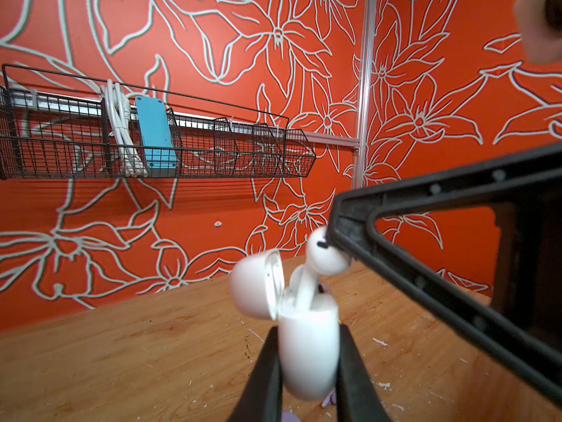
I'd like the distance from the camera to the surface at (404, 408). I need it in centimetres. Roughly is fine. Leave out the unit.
32

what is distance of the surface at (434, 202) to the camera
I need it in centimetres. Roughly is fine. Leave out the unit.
6

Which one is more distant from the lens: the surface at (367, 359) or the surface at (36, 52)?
surface at (36, 52)

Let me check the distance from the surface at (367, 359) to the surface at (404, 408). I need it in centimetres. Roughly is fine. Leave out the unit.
9

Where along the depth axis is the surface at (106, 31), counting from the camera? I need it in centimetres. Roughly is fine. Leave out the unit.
50

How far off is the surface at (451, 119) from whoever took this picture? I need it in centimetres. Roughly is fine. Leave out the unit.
67

